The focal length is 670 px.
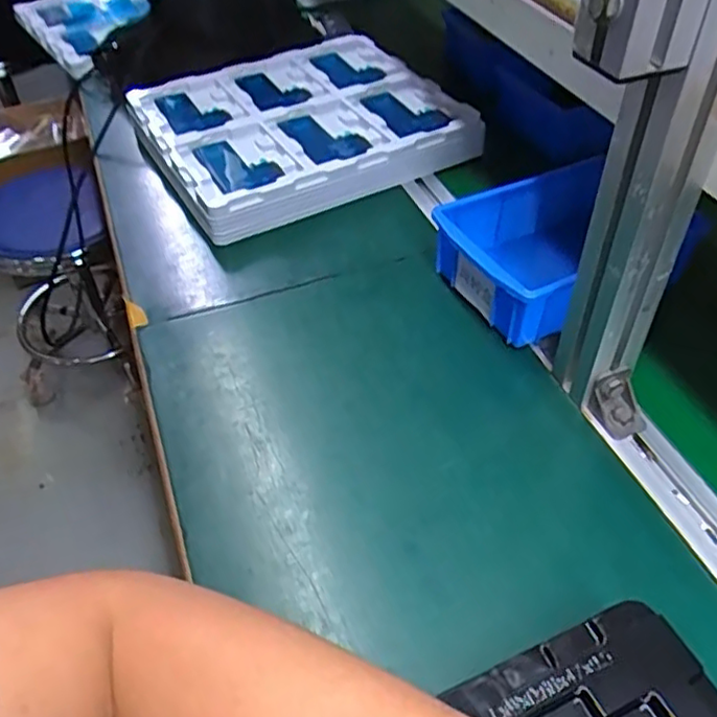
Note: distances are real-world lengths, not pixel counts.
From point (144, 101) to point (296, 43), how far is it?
0.716 ft

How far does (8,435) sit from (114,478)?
0.971 feet

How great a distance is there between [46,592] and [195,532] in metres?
0.135

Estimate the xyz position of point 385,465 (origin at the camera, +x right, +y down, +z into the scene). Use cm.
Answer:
(1.9, 7.5, 47.1)

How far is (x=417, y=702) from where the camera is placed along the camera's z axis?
274mm

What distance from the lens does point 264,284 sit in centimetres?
60.9

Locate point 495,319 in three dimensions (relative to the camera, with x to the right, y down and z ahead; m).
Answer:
(0.111, -0.032, 0.544)

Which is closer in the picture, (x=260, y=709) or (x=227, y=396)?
(x=260, y=709)

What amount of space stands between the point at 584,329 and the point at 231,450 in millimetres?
263

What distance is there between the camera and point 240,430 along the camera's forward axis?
49.8 cm

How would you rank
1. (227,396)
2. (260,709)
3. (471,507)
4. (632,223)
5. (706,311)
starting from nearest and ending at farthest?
(260,709)
(632,223)
(471,507)
(227,396)
(706,311)

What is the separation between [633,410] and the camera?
489 mm

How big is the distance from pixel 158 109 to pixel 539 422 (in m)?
0.587

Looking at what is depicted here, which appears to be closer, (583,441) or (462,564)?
(462,564)

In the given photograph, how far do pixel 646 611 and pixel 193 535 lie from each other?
0.270 metres

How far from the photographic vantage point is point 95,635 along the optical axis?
292 mm

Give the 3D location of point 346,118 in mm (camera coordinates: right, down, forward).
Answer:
(-13, -265, 746)

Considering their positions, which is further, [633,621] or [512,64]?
[512,64]

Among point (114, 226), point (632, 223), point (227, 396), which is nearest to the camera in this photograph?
point (632, 223)

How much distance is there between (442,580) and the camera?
416mm

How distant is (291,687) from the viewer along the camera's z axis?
27.6 centimetres

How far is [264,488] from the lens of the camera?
461 millimetres

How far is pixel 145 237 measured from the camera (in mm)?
664
